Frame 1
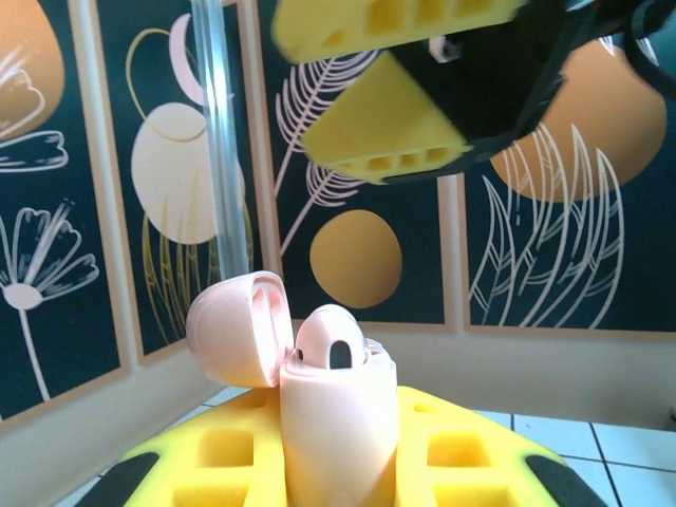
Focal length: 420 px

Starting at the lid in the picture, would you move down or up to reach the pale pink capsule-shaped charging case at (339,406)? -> down
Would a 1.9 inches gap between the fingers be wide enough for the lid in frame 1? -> yes
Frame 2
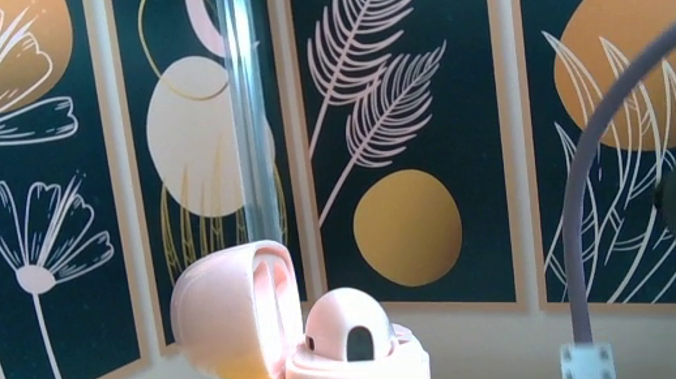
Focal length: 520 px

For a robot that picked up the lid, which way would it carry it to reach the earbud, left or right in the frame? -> right
